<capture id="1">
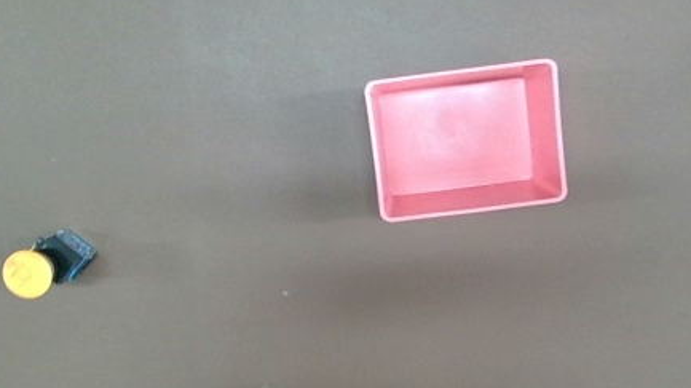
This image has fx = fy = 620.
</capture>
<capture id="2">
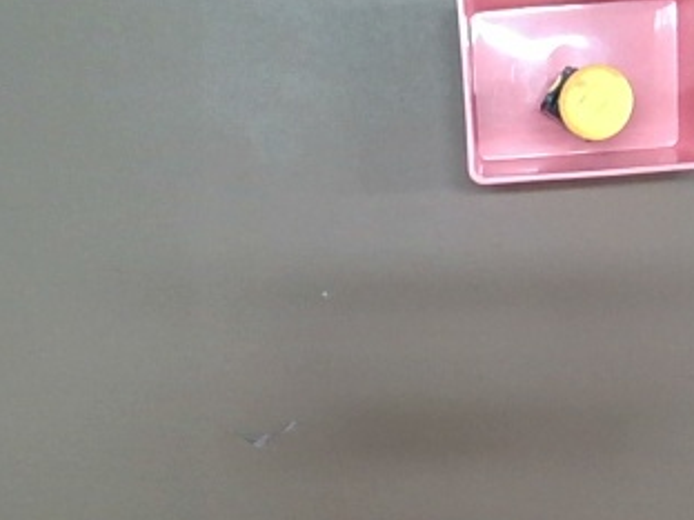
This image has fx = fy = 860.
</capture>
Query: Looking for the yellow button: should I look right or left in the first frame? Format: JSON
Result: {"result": "left"}
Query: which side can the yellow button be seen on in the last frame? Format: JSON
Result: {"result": "right"}
